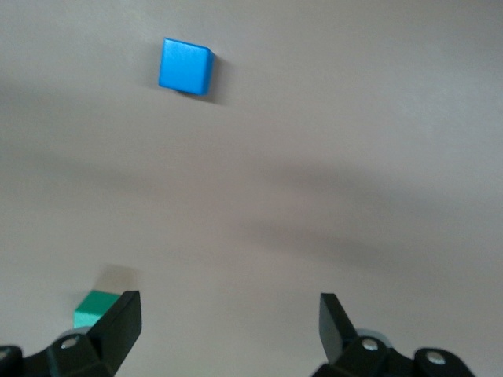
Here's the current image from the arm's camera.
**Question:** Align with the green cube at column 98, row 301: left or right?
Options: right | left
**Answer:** left

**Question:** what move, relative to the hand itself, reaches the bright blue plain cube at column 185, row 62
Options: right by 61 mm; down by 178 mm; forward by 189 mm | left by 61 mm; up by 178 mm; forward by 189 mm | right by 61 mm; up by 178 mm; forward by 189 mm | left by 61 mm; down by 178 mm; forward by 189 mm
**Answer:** left by 61 mm; up by 178 mm; forward by 189 mm

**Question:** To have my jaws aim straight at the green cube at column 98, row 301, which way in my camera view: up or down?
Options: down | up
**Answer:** down

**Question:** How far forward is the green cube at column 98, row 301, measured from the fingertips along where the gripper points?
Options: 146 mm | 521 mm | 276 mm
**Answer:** 276 mm

